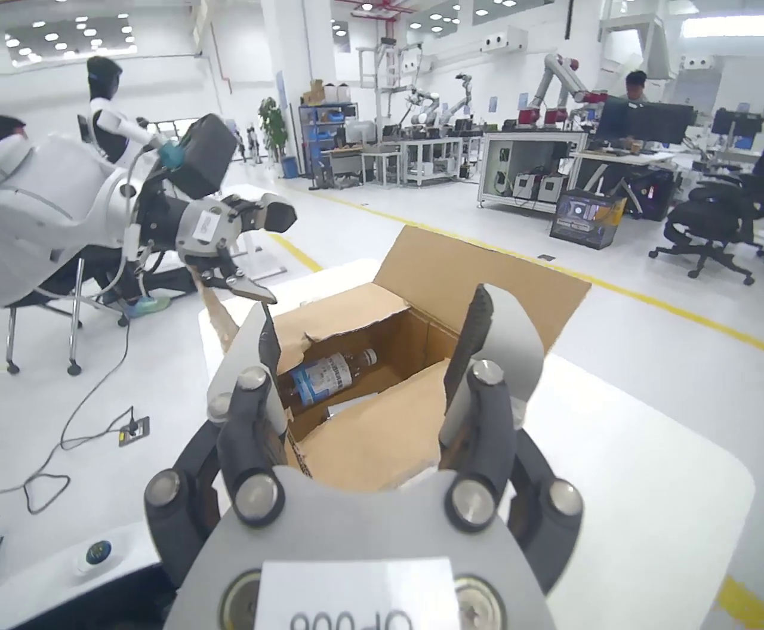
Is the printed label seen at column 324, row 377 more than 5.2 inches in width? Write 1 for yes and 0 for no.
0

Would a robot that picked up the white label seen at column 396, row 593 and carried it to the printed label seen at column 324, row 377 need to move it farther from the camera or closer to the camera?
farther

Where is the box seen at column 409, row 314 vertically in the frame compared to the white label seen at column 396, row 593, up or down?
up

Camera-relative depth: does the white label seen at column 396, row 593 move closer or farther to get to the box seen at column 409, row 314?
farther

